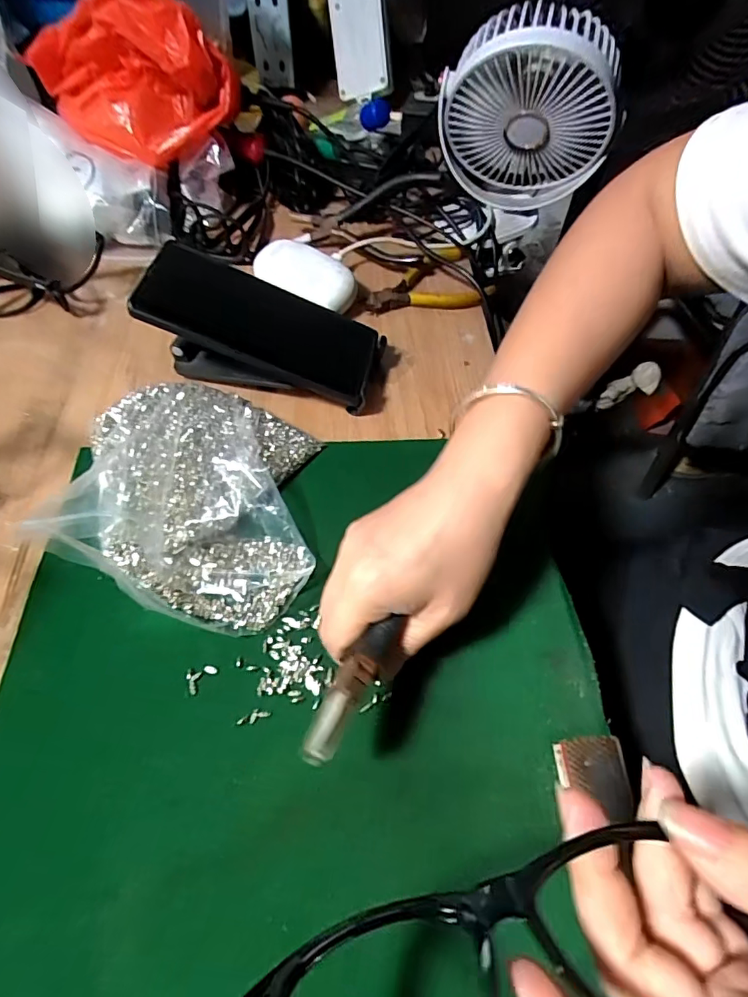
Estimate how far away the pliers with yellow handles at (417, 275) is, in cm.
45.4
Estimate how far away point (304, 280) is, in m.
0.419
